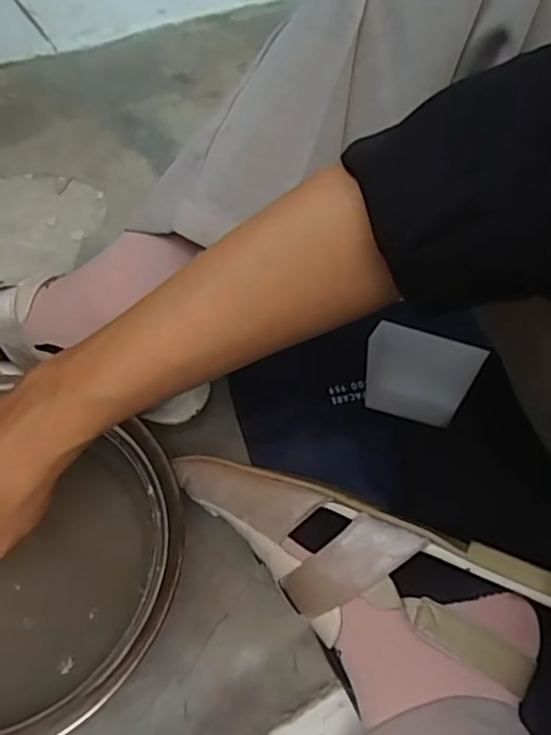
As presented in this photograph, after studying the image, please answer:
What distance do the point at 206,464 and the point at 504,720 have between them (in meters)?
0.222

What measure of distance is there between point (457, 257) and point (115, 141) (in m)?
0.549

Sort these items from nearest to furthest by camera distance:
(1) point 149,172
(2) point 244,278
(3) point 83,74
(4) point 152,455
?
(2) point 244,278, (4) point 152,455, (1) point 149,172, (3) point 83,74

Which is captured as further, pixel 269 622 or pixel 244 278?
pixel 269 622

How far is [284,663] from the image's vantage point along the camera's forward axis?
0.421 meters

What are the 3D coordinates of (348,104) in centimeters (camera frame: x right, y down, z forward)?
(3.7, -13.7, 33.3)

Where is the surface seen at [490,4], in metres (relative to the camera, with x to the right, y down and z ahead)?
(0.096, -0.163, 0.289)

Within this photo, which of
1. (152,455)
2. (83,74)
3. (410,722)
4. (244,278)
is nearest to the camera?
(244,278)

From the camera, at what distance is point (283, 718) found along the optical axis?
401 millimetres

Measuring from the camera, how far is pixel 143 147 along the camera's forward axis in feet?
2.343

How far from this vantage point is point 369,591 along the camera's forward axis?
38.3 centimetres

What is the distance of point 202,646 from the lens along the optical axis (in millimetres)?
421

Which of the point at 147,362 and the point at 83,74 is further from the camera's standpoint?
the point at 83,74

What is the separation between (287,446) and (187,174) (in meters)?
0.223

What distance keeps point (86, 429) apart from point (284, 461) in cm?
22.5

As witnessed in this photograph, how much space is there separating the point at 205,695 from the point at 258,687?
1.34 inches

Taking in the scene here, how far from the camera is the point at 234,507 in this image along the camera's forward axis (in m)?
0.407

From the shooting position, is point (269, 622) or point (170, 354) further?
point (269, 622)

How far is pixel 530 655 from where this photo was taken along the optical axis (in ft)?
1.239

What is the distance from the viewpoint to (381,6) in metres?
0.305

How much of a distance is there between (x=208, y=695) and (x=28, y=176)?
534mm

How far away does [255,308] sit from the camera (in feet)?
0.965

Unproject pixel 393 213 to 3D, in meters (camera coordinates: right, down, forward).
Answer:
(0.049, -0.065, 0.271)
